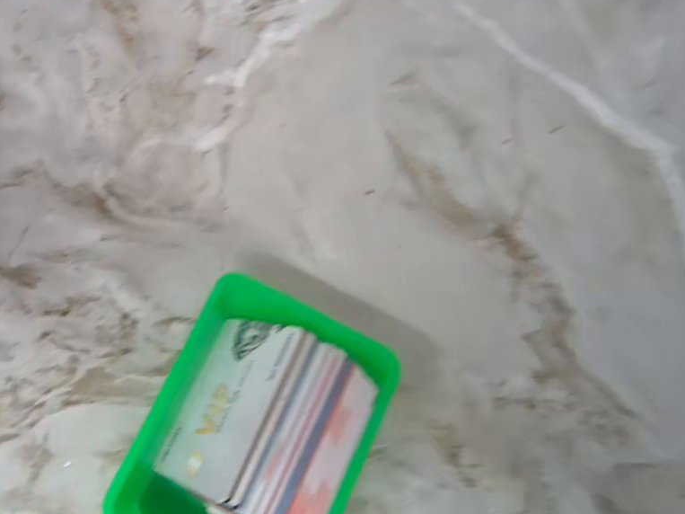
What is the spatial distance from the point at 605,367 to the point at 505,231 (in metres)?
0.081

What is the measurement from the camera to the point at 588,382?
1.198ft

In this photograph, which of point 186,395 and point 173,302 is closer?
point 186,395

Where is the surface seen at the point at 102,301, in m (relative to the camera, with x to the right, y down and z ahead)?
(-0.135, 0.023, 0.327)

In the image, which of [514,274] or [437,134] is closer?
[514,274]

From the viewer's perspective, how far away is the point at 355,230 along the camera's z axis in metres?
0.374

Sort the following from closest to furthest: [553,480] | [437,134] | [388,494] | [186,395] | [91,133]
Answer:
[186,395], [388,494], [553,480], [91,133], [437,134]

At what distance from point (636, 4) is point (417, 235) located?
0.671 ft

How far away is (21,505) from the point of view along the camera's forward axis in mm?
277

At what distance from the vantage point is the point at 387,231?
0.378m

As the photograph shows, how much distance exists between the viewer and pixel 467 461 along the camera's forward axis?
0.336m

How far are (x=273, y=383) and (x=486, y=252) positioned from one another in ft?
0.501

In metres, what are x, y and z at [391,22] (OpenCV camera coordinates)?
(0.024, -0.139, 0.436)

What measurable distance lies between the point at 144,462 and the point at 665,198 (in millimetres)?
317

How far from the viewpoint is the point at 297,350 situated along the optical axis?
29.7cm

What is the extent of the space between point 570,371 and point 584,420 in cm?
2.3

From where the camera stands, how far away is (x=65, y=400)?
30.2 centimetres

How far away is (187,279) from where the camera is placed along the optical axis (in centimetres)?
34.3

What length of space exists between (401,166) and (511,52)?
0.337 feet

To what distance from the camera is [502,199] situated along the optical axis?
1.307 ft

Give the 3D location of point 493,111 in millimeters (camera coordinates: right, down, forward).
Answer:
(80, -79, 421)

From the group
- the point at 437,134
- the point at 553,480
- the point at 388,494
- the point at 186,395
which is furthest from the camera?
the point at 437,134
